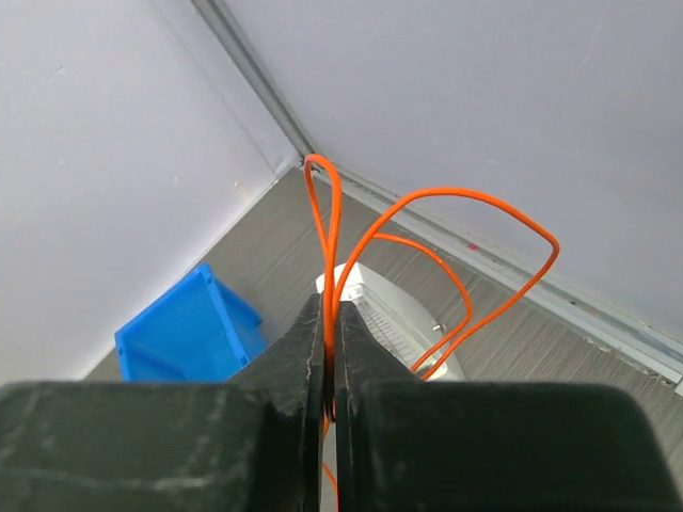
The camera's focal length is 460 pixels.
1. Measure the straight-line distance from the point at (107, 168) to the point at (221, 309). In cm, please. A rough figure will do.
approx. 30 cm
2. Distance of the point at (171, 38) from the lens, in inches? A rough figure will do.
approx. 25 in
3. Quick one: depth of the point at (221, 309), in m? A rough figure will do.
approx. 0.52 m
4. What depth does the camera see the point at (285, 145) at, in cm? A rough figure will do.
approx. 81 cm
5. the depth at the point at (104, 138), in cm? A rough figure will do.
approx. 63 cm
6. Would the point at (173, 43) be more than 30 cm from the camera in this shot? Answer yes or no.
yes
